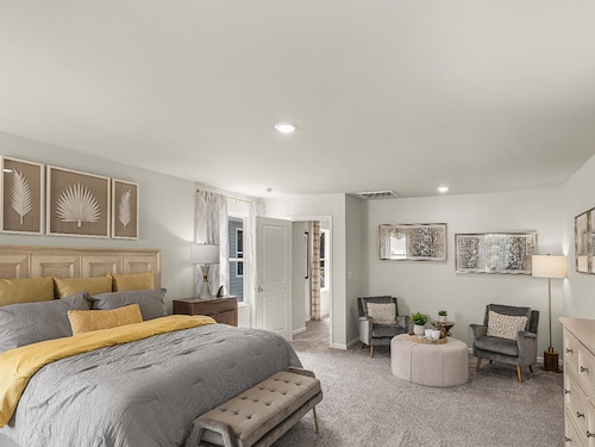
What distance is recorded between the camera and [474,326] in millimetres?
4880

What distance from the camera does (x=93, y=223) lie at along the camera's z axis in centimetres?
405

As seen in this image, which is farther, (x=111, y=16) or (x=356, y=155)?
(x=356, y=155)

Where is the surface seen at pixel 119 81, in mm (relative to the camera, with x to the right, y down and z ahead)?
(-1022, -817, 2275)

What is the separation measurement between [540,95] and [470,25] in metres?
1.01

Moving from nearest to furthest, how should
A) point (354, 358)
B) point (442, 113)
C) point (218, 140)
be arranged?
point (442, 113) < point (218, 140) < point (354, 358)

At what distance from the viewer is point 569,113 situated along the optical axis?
2.54m

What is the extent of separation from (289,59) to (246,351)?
2.25 meters

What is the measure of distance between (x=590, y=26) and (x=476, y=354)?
13.7 feet

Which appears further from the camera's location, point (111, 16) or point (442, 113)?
point (442, 113)

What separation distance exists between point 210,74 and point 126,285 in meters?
2.80

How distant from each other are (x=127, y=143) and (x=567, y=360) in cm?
391

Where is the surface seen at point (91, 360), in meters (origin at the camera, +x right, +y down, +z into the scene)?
(-1.38, 0.92, 2.62)

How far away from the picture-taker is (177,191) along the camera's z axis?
5.09 meters

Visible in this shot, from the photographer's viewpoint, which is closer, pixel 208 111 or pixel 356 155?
pixel 208 111

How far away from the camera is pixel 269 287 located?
621 centimetres

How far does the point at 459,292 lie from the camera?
593 centimetres

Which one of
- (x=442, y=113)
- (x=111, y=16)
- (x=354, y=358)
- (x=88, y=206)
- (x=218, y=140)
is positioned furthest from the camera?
(x=354, y=358)

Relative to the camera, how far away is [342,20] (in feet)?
5.26

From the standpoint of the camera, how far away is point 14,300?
3201 mm

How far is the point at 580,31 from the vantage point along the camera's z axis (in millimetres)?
1598

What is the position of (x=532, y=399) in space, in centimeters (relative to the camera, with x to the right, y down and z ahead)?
(243, 182, 377)

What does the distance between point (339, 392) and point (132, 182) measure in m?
3.29
